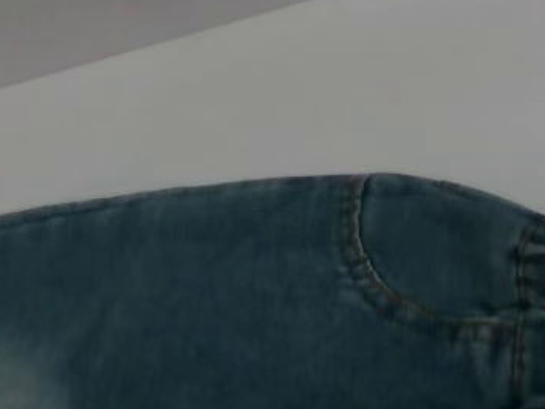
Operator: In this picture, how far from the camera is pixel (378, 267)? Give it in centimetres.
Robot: 38 cm
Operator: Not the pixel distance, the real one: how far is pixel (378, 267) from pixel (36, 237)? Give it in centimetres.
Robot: 19 cm
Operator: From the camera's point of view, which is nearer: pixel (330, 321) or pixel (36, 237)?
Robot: Pixel (330, 321)
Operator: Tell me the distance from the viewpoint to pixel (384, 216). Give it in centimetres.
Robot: 39 cm
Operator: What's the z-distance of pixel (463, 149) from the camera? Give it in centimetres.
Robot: 41 cm
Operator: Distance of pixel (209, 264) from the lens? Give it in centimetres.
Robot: 42 cm
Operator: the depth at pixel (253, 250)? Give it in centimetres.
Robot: 41 cm
